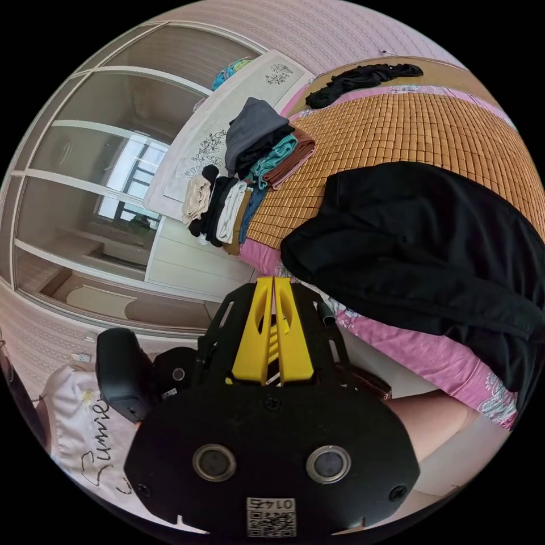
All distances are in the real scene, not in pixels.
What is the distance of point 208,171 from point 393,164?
1.894 ft

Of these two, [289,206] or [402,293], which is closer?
[402,293]

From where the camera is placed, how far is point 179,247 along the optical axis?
903mm

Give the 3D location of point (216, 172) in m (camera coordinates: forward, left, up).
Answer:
(0.492, 0.213, 0.391)

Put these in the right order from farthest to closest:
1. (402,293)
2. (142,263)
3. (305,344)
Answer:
(142,263), (402,293), (305,344)

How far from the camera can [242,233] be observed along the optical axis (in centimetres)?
61.9

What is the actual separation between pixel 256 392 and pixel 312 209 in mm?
422

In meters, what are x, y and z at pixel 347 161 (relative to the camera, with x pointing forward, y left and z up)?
(0.332, -0.197, 0.314)

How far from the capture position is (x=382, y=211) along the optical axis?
214 mm

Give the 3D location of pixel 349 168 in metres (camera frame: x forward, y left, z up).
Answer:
(0.326, -0.196, 0.284)

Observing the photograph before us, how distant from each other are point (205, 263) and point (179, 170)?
62.0cm

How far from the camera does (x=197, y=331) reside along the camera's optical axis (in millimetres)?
1279

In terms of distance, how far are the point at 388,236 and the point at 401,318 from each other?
0.128 metres

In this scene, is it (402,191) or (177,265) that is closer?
(402,191)

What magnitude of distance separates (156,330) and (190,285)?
52.2 cm

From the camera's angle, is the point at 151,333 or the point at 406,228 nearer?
the point at 406,228

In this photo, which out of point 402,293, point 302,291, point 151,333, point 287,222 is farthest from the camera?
point 151,333

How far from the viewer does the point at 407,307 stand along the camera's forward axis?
0.585 ft

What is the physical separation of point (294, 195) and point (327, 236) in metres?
0.251

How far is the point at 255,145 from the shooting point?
38.7 cm

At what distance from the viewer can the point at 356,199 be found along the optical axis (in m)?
0.274

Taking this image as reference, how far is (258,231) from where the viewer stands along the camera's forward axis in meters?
0.567

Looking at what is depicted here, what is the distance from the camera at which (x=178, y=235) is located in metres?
0.868
